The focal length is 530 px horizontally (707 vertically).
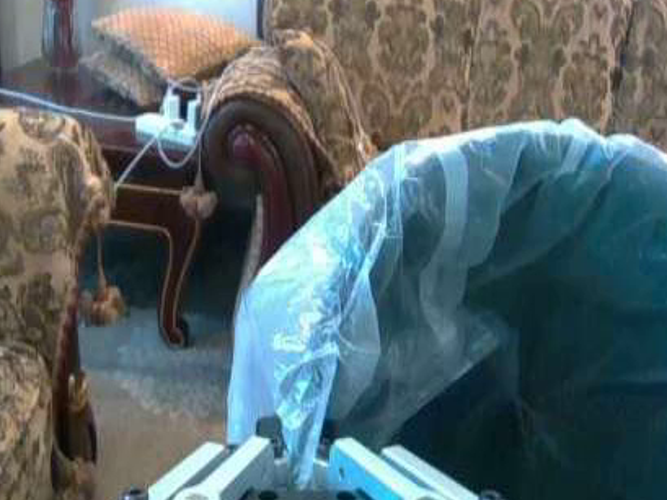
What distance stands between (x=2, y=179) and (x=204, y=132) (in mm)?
579

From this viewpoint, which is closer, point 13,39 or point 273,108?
point 273,108

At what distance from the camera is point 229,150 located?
4.373 ft

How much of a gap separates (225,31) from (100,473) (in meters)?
1.159

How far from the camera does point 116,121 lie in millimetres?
1517

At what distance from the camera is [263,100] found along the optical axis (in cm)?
132.3

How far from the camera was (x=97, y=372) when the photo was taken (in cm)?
144.9

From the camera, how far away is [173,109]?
1.470 metres

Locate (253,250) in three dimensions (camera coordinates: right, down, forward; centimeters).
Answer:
(-22.4, -0.1, 144.9)

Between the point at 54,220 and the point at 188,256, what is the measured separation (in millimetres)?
667

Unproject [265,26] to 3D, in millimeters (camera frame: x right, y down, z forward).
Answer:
(-246, -593, 1855)

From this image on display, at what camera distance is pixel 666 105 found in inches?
77.62

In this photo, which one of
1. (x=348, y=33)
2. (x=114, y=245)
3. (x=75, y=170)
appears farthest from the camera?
(x=348, y=33)

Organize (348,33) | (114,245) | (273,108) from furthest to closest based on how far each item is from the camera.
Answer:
(348,33) → (114,245) → (273,108)

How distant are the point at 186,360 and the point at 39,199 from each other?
2.568 ft

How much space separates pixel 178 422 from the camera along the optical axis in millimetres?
1366

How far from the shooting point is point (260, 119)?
132.6cm

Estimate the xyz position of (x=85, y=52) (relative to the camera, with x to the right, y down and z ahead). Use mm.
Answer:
(-885, -530, 1793)

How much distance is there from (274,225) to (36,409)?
747 mm

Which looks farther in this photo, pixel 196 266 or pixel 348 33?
pixel 348 33

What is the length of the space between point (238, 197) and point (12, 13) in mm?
1383

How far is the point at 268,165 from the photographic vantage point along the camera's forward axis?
1.351 m
